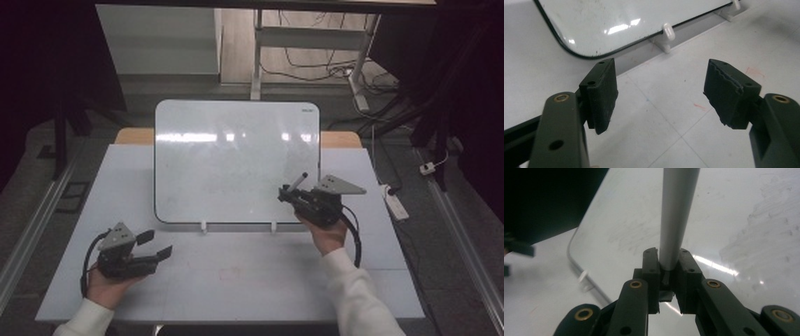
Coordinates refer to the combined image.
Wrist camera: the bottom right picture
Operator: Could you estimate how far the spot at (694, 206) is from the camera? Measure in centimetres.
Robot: 18.2cm.
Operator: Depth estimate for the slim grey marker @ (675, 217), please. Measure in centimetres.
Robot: 6.1cm.
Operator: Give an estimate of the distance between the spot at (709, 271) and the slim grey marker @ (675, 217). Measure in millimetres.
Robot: 104mm.
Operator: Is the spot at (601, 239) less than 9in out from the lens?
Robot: Nope.
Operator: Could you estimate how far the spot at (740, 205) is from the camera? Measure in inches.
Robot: 6.0in.
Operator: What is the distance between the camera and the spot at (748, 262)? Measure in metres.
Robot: 0.132m.
